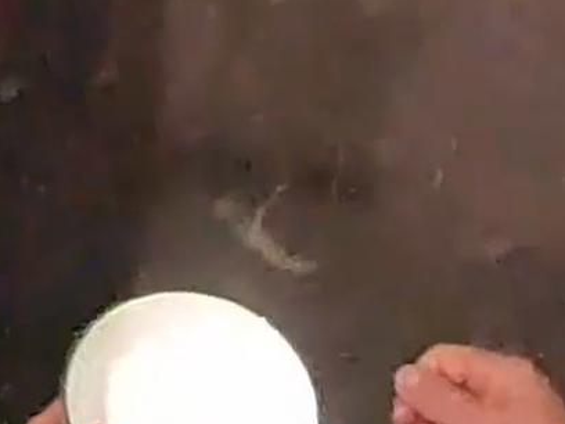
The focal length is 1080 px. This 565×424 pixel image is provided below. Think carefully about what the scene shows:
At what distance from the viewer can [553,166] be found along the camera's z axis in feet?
5.588

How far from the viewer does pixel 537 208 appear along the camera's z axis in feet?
5.598

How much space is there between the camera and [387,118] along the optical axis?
5.570 feet

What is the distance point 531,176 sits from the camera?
5.616 feet

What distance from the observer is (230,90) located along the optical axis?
5.382ft
